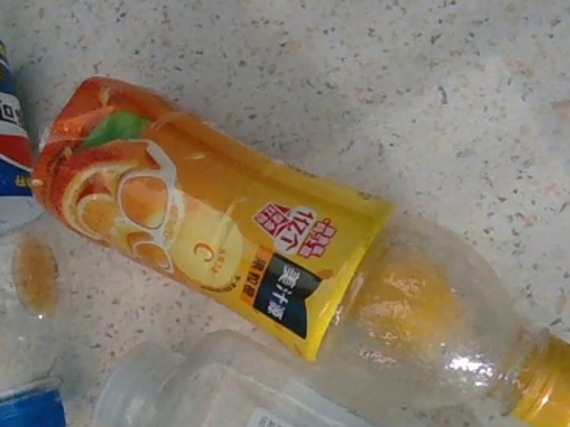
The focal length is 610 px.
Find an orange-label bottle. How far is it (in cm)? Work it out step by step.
Location: (268, 237)
Opposite edges: (167, 274), (236, 141)
Span in pixels = sqrt((236 - 167)^2 + (274 - 141)^2) = 150 px
Actual span ≈ 5.3 cm
Depth = focal length * actual span / span in pixels = 610 * 5.3 / 150 = 21.6 cm
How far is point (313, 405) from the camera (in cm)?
20.0
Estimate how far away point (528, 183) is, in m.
0.236
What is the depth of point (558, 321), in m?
0.229
